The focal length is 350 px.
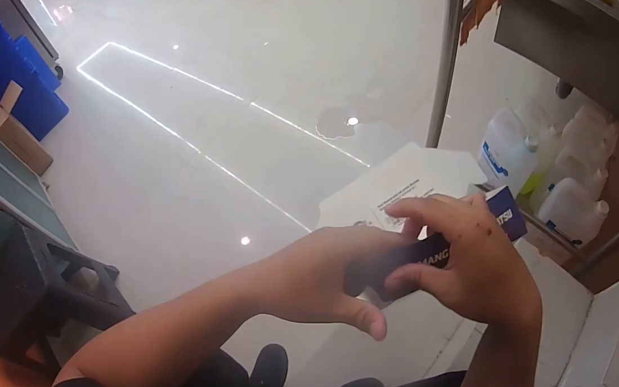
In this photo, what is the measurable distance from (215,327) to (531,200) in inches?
44.83

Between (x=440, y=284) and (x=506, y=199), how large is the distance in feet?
0.483

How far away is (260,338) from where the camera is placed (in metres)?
0.800

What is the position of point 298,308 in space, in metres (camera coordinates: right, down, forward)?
(-0.008, 0.096, 0.283)

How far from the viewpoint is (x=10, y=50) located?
1185 mm

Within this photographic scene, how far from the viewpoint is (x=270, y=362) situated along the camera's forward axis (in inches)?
29.81

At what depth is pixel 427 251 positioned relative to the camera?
30.6 centimetres

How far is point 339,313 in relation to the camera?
0.275m

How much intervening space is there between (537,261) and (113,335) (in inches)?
30.71

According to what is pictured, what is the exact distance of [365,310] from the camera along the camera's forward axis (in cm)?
27.3

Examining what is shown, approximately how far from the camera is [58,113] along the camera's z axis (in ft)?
5.312

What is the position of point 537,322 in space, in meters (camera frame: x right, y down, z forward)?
(0.207, 0.108, 0.243)

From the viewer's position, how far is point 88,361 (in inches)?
9.96

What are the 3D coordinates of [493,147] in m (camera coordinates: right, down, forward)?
(0.579, -0.147, 0.974)

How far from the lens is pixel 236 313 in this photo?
0.954ft
